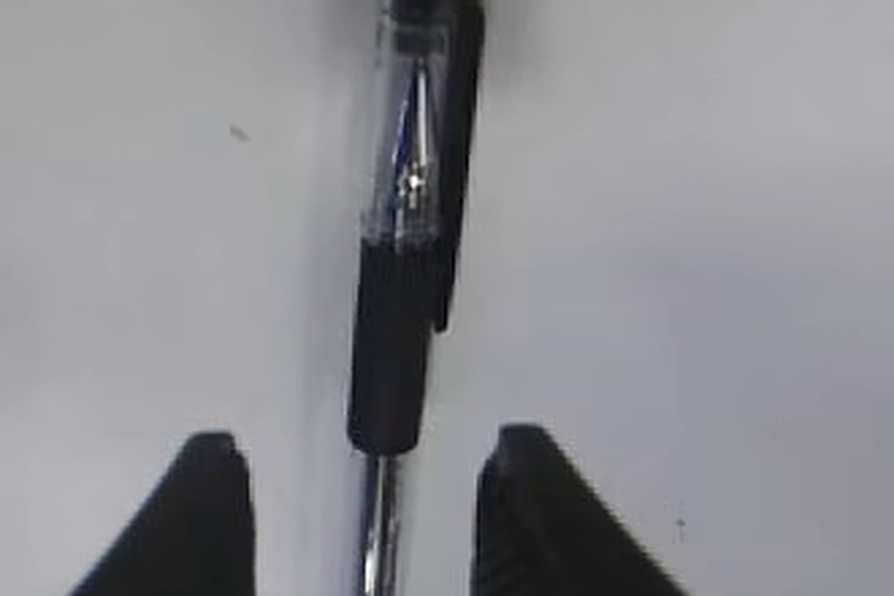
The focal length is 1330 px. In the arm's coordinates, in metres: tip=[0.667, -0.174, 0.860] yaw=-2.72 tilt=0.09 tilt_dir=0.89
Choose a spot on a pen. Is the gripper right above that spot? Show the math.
Pen: pixel (429, 12)
Spot straight below the gripper: (377, 193)
Offset right in the picture: about 0.006 m
Offset up in the picture: about 0.024 m
Picture right, in the arm's axes = (cos(yaw), sin(yaw)) = (cos(-2.72), sin(-2.72)) = (-0.912, -0.409)
Picture up, in the arm's axes = (-sin(yaw), cos(yaw)) = (0.409, -0.912)
Move = offset right * picture right + offset up * picture up = 0.006 * (-0.912, -0.409) + 0.024 * (0.409, -0.912) = (0.004, -0.024) m
Target = tip + move = (0.667, -0.174) + (0.004, -0.024) = (0.671, -0.198) m
Length of the move = sqrt(0.004^2 + (-0.024)^2) = 0.024 m
Lined up (within 0.02 m)? 0.024 >= 0.02, so no
